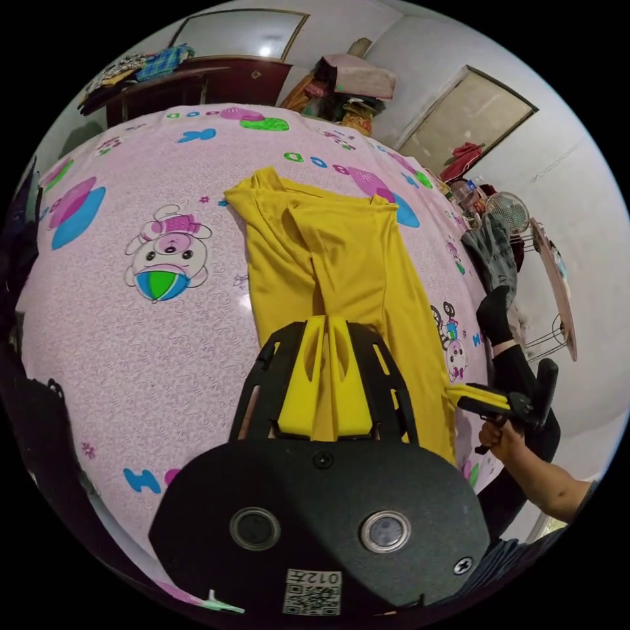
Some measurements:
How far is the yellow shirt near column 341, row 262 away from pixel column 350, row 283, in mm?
29 millimetres
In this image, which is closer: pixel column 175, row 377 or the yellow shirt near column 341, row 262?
pixel column 175, row 377
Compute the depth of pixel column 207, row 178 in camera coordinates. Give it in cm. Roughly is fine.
20 centimetres
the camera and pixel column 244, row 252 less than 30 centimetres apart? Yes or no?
yes
